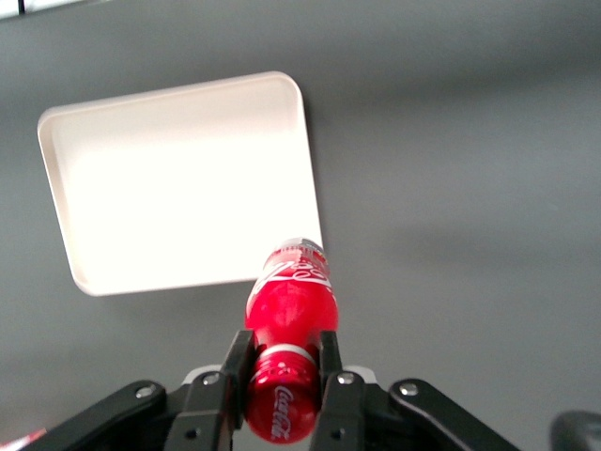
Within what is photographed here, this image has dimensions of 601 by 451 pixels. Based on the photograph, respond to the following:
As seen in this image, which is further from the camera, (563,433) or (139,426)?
(563,433)

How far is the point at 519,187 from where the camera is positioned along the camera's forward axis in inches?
18.51

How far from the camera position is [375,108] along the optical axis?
470 millimetres

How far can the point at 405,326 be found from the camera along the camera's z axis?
516 mm

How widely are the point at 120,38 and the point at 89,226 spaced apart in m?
0.269

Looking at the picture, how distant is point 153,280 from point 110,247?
0.081 m

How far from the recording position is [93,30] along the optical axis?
481 millimetres

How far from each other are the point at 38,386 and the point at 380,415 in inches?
27.47

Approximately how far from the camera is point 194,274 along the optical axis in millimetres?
533

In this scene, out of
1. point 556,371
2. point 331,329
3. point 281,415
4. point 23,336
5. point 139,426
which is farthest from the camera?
point 23,336

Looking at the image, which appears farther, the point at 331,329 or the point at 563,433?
the point at 563,433

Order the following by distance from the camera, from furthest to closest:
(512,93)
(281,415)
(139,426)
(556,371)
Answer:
(556,371) > (512,93) > (281,415) > (139,426)

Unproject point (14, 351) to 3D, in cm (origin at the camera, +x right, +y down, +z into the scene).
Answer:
(-46.6, 20.2, 57.6)

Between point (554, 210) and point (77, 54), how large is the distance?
0.672m

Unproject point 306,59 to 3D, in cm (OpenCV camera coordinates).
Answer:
(0.2, -21.6, 46.7)

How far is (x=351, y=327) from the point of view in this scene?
1.714ft

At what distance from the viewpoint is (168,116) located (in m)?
0.495

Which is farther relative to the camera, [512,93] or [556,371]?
[556,371]

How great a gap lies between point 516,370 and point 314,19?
55.1 centimetres

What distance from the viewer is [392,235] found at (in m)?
0.497

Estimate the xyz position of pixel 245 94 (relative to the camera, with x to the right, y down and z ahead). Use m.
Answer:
(-0.079, -0.176, 0.481)

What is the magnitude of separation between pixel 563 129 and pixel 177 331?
60.1 centimetres

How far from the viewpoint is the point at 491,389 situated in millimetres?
515
